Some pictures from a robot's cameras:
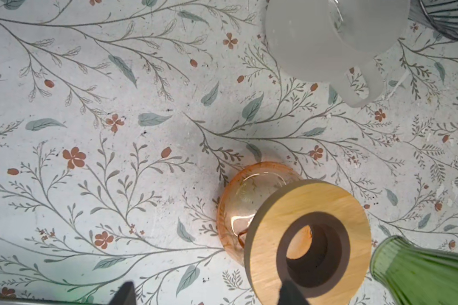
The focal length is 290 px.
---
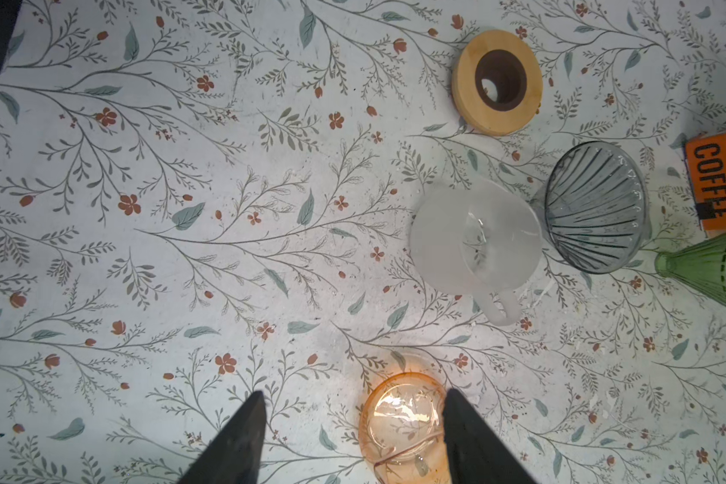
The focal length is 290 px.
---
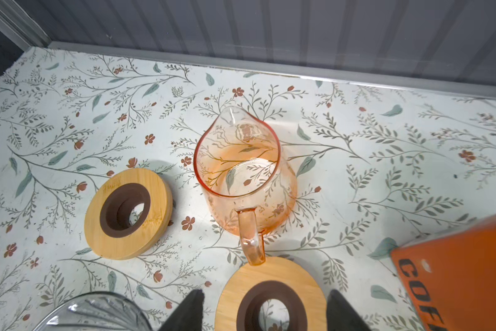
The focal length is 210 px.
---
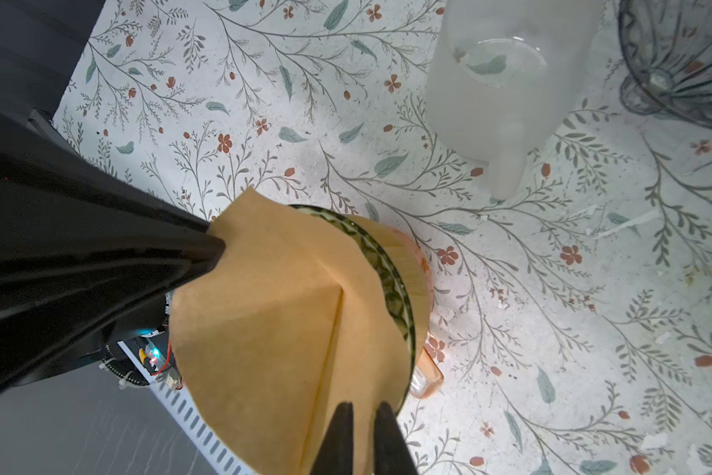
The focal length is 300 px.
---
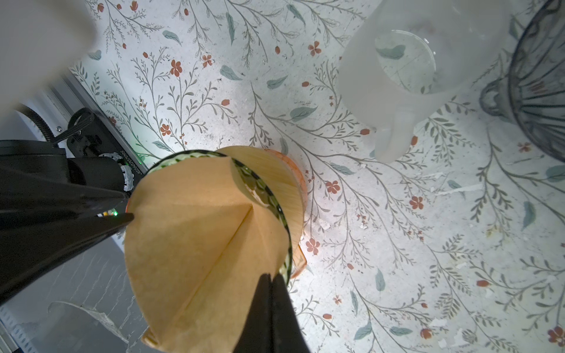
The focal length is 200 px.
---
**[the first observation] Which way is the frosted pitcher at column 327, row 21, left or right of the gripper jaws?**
Right.

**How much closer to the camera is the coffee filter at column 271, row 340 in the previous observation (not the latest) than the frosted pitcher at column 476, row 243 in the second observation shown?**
0.189 metres.

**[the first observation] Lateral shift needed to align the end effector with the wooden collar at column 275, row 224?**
0.050 metres right.

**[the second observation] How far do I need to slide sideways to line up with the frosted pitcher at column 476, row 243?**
0.142 metres right.

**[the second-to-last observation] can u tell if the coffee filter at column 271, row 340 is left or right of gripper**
Left.

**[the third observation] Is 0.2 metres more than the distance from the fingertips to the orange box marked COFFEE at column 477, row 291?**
Yep.

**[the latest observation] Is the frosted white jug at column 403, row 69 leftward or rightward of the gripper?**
Right.

